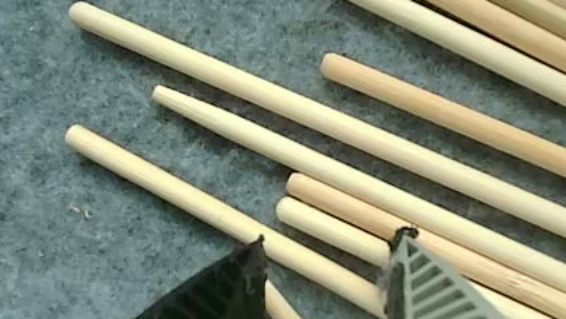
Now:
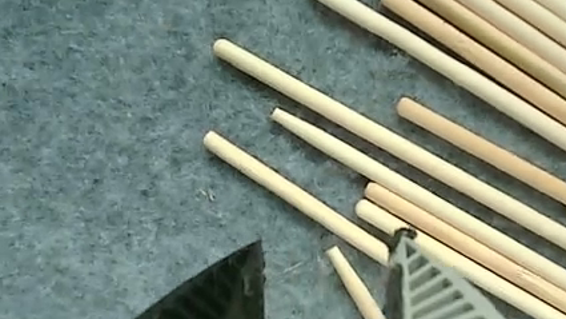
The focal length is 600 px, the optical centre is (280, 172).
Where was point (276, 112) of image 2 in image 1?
[162, 93]
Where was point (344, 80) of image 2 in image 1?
[248, 41]
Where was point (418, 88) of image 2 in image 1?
[348, 40]
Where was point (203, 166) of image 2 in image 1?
[73, 174]
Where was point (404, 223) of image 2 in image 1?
[344, 225]
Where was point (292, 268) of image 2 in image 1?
hidden
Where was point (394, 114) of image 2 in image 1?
[319, 78]
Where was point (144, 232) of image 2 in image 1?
[3, 270]
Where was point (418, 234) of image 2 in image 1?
[366, 238]
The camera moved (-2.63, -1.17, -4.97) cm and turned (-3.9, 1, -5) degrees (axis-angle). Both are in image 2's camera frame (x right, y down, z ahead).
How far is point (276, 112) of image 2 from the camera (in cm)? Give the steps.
Match in image 1: (162, 93)
Lens distortion: small
Without the rotation = (162, 93) rotated by (3.9, -1, 5) degrees = (159, 40)
Disparity in x = 159 - 276 = -117 px
Pixels from centre = 159 - 280 = -121 px
Depth = (focal length * move right - pixels from centre * move ahead) / disparity = (600 * (-2.63) - (-121) * (-4.97)) / (-117) = (-1578 - 601.37) / (-117) = -2179.37 / (-117) = 18.6 cm
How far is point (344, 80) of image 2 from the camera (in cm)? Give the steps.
Match in image 1: (248, 41)
Lens distortion: small
Without the rotation = (248, 41) rotated by (3.9, -1, 5) degrees = (250, -5)
Disparity in x = 250 - 344 = -94 px
Pixels from centre = 250 - 280 = -30 px
Depth = (focal length * move right - pixels from centre * move ahead) / disparity = (600 * (-2.63) - (-30) * (-4.97)) / (-94) = (-1578 - 149.1) / (-94) = -1727.1 / (-94) = 18.4 cm
